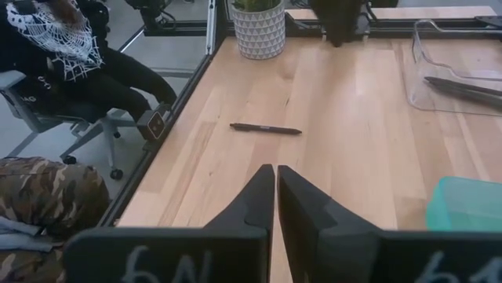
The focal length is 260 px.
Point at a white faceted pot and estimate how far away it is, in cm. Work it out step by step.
Position in the image: (260, 28)
Opposite edges: (236, 33), (285, 28)
Size in pixels = √((285 - 236)² + (33 - 28)²) = 49 px
Physical size ≈ 12.6 cm
Depth = focal length · physical size / size in pixels = 260 · 12.6 / 49 = 66.9 cm
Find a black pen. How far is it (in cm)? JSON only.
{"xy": [239, 126], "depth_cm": 51.5}
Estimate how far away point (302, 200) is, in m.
0.075
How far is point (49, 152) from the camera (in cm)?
175.1
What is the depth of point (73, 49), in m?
1.029
